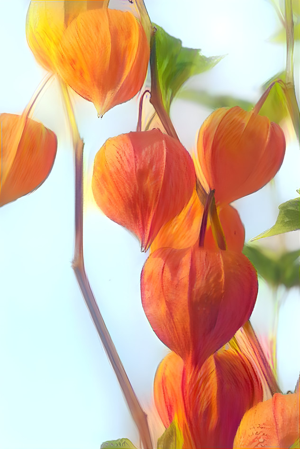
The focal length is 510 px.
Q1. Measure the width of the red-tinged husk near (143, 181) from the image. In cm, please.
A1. 4.3

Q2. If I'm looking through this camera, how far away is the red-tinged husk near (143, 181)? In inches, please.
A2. 8.4

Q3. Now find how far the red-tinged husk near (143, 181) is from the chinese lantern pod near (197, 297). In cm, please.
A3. 5.3

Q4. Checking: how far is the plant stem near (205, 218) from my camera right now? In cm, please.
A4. 21.8

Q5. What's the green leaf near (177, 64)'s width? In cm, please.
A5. 3.2

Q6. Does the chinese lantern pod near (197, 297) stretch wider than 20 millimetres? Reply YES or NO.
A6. YES

